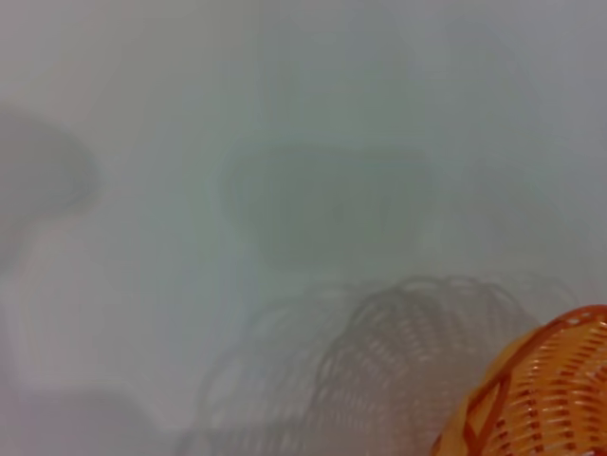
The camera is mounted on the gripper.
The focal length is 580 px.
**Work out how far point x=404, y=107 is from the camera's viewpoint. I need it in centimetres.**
28.8cm

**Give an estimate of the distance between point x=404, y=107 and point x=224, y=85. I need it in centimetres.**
10.1cm

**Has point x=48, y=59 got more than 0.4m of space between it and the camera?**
No

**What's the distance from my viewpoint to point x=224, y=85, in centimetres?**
22.9cm

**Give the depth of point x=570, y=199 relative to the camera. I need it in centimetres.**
36.0cm

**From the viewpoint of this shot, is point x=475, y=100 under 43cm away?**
Yes

